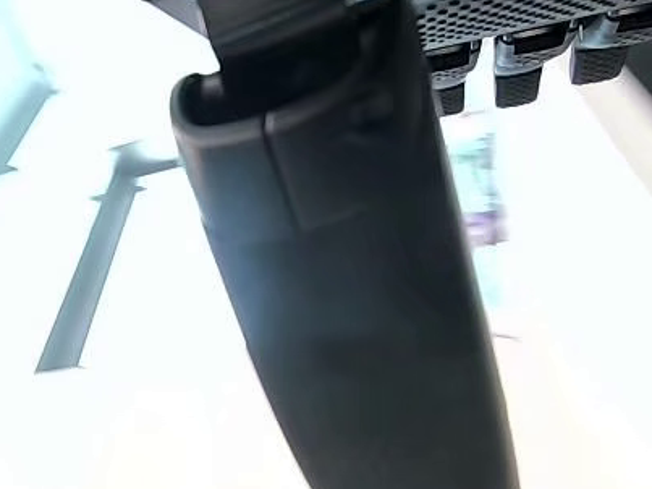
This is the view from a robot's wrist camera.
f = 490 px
(1) Between point (351,447) and point (605,75), which is at greater depth?
Solution: Point (605,75).
(2) What depth does the camera see point (337,481) at? Give it in cm. No need to be exact. Don't use digits.
Solution: Seven centimetres.
(3) Can you estimate how far point (337,481) is from point (473,431)? Give it in cm. No need to be exact. Don't use digits.
Solution: Two centimetres.
(4) So how far away from us is point (406,2) in this picture? Give it in cm. No need to be exact. Don't use digits.
Solution: Five centimetres.
(5) If I'm looking through this camera, how far away is point (282,17)? Give it in cm. No need to be exact. Don't use digits.
Solution: Five centimetres.
(6) distance camera point (287,405)
Give it in cm. No need to be exact. Don't use digits.
Solution: Six centimetres.
(7) Determine the distance from point (287,405) to point (605,75). Give it in cm. No need to be exact. Don't use digits.
Solution: Fifteen centimetres.
